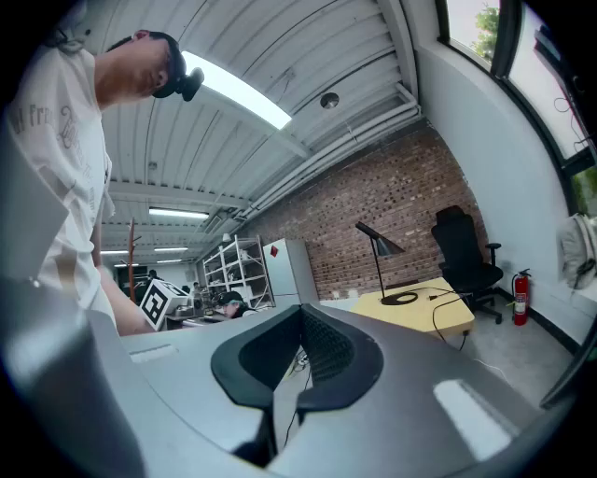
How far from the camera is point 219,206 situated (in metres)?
3.266

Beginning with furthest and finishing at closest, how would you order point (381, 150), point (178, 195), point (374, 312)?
point (178, 195), point (381, 150), point (374, 312)

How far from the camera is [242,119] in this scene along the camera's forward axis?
1.246 metres

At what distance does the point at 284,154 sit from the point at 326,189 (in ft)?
3.108

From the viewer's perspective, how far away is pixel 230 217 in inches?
134.99

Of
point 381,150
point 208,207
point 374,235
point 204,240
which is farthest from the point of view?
point 204,240

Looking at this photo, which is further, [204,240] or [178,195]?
[204,240]

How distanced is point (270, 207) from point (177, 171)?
2002 mm

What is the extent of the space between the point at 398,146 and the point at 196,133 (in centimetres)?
277.1

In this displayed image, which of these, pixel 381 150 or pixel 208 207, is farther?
pixel 208 207

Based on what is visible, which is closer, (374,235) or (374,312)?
(374,312)

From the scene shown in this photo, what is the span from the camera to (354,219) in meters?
2.046

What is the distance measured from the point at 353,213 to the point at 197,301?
2.142 meters

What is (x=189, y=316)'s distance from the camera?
0.609 feet

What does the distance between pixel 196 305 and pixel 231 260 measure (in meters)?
4.469

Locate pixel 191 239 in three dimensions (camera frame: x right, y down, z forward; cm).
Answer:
(-412.9, 8.9, 454.9)

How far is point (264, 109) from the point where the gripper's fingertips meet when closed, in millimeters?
1622

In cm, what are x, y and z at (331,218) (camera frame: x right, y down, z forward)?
(50.5, -30.0, 227.6)

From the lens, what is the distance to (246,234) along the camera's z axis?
384.8cm

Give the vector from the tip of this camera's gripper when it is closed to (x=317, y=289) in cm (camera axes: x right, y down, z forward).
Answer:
(30.8, 89.9, 233.1)

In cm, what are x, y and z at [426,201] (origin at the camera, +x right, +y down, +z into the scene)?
(161.4, -46.1, 142.4)

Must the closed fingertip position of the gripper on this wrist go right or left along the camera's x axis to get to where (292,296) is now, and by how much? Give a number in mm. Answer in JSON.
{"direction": "left", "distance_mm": 120}

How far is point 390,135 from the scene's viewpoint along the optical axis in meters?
1.633

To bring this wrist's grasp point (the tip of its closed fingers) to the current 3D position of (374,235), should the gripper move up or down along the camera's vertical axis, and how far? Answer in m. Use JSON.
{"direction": "up", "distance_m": 0.061}

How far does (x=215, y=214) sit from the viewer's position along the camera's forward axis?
11.456 ft

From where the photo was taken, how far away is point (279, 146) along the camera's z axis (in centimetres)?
200.7

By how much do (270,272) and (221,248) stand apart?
2.066 metres
